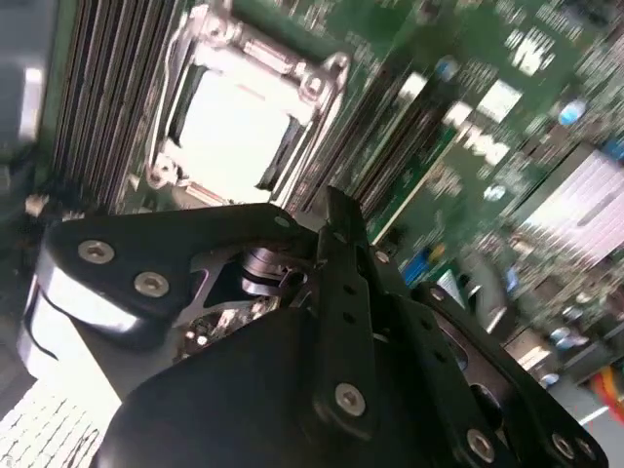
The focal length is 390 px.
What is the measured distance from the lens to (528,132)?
168 millimetres

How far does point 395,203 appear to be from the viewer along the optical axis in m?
0.17

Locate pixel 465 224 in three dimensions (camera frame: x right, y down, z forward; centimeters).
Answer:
(7.8, -0.3, 19.4)

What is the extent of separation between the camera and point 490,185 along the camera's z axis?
0.598 ft

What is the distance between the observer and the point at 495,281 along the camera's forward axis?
14.9cm

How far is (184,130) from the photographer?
0.594ft

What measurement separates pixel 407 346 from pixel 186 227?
60mm

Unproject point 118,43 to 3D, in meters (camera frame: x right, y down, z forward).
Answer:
(-0.085, -0.083, 0.169)

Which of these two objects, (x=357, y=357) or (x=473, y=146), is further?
(x=473, y=146)

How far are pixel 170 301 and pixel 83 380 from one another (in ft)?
0.07

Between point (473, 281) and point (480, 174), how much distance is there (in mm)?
53

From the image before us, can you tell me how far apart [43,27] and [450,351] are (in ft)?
0.67

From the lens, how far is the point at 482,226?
19.3cm

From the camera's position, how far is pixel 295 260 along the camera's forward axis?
117 millimetres

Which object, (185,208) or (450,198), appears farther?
(185,208)

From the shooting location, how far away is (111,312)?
6.9 centimetres

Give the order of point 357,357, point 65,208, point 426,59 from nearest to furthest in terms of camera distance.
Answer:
point 357,357 → point 426,59 → point 65,208
